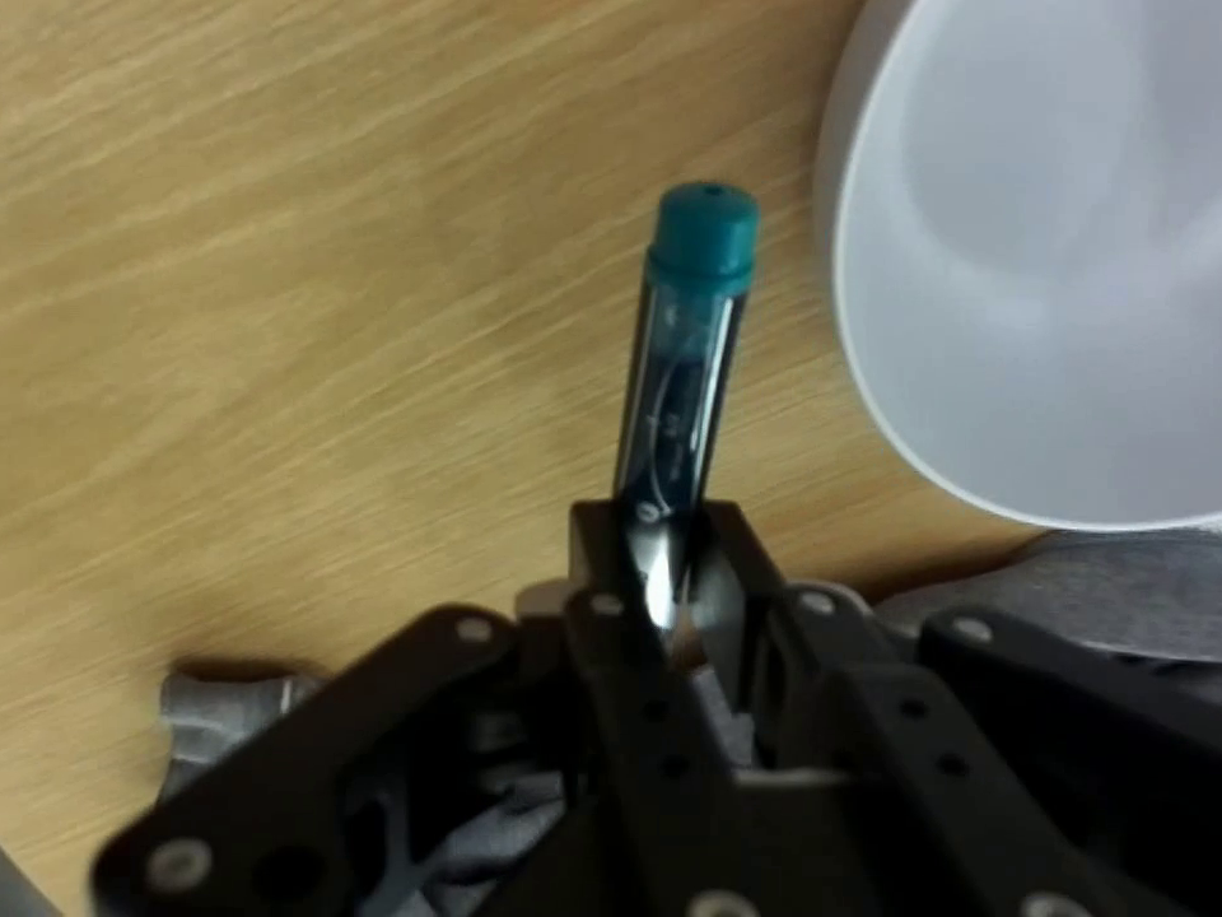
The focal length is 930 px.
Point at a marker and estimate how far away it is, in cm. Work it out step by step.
Position in the image: (699, 256)
Edge pixels: (626, 394), (719, 414)
Apparent size = sqrt((719 - 626)**2 + (414 - 394)**2) = 95 px
Actual size ~ 1.5 cm
Depth = focal length * actual size / apparent size = 930 * 1.5 / 95 = 14.7 cm
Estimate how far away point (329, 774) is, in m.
0.094
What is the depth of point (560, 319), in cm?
26.2
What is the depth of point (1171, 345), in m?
0.236
